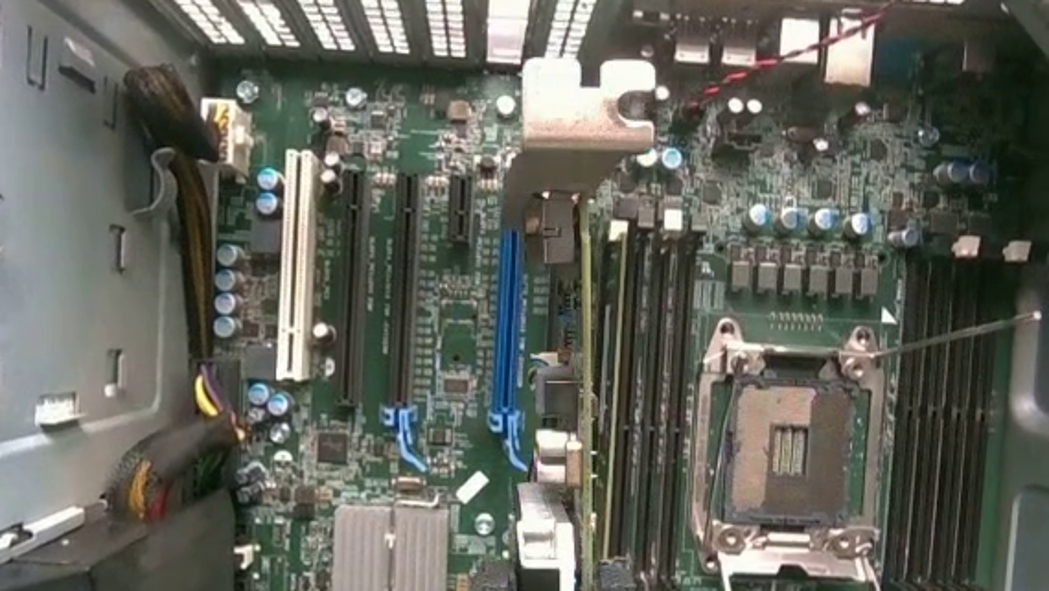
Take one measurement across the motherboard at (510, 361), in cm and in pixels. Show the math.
Real size ≈ 31.8 cm
Edge pixels: (220, 350), (1005, 380)
Size in the image = sqrt((1005 - 220)^2 + (380 - 350)^2) = 786 px
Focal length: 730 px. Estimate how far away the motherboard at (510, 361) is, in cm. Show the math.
Depth = focal length * real size / size in the image = 730 * 31.8 / 786 = 29.5 cm
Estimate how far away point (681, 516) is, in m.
0.291
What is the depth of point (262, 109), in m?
0.280
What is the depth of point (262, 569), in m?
0.287
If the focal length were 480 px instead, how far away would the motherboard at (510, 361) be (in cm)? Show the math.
Depth = focal length * real size / size in the image = 480 * 31.8 / 786 = 19.4 cm
